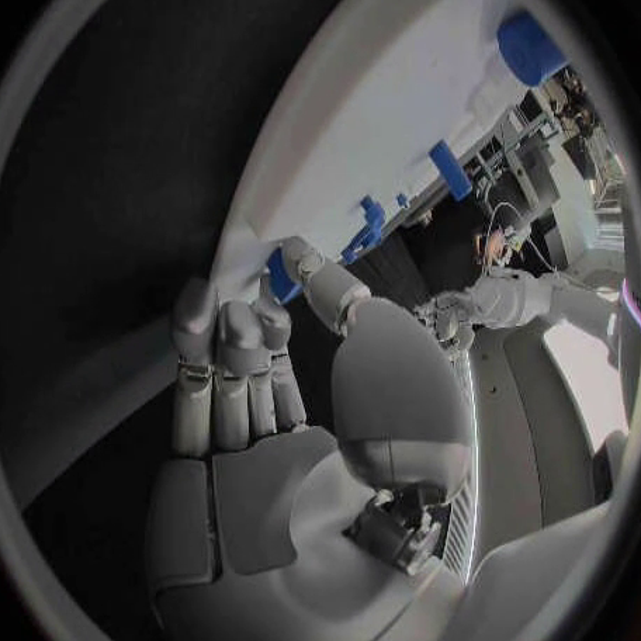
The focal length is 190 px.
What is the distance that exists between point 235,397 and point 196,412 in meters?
0.020

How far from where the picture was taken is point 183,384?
0.070 metres

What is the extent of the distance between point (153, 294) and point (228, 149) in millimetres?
62

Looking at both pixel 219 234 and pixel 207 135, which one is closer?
pixel 207 135

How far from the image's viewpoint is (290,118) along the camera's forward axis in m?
0.041

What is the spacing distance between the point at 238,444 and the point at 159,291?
2.80 inches

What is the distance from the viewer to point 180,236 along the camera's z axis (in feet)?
0.187

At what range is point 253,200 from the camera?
0.193 feet

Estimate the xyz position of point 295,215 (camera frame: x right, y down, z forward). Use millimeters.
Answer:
(-9, -33, 70)

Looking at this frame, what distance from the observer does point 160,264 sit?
5.8 cm

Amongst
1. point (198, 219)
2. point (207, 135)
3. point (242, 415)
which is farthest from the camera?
point (242, 415)

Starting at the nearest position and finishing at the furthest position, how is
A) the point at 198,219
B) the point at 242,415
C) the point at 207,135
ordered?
the point at 207,135
the point at 198,219
the point at 242,415

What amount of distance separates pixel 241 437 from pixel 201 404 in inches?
0.94

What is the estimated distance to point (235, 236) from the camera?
7.5cm

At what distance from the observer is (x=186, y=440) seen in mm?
67

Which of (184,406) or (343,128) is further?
(184,406)

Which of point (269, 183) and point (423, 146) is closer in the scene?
point (269, 183)

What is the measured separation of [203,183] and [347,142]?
48 millimetres

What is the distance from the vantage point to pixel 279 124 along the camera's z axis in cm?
4.3

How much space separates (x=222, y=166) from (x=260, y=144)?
14 millimetres

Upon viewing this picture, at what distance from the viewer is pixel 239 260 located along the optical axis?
3.75 inches

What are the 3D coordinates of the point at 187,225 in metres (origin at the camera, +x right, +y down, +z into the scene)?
(-0.049, -0.028, 0.056)

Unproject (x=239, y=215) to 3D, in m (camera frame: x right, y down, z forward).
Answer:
(-0.031, -0.033, 0.066)
